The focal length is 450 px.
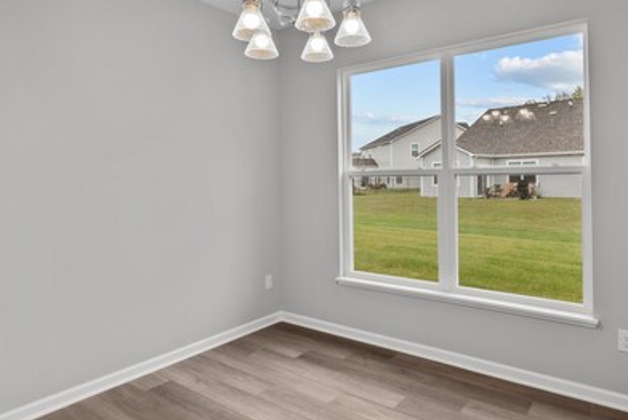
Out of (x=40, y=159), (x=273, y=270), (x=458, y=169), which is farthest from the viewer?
(x=273, y=270)

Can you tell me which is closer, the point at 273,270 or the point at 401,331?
the point at 401,331

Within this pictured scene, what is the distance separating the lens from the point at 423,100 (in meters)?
3.28

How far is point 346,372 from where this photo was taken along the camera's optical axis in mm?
3065

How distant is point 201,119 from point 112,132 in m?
0.70

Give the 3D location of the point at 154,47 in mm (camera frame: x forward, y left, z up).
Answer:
(2997, 1094, 1121)

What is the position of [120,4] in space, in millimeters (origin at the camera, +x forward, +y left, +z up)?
(2795, 1245, 1332)

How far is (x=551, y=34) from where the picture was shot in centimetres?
267

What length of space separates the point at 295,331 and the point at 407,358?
1.00 meters

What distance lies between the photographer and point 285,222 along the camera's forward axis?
4.02 meters

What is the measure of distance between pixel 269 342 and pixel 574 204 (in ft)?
7.74

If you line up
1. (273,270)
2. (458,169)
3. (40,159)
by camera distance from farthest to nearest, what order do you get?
(273,270)
(458,169)
(40,159)

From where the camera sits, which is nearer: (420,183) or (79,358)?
(79,358)

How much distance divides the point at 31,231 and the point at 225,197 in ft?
4.57

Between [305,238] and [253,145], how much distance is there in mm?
909

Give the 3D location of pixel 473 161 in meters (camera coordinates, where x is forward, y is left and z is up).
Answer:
(3.08, -1.10, 0.34)

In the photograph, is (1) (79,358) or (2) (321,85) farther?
(2) (321,85)

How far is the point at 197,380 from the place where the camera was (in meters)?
2.97

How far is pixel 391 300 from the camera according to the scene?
342 cm

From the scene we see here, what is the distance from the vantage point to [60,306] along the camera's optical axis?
2.63m

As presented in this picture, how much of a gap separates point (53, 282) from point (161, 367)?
0.97 m

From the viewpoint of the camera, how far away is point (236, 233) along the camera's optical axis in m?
3.66

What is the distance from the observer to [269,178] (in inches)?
155
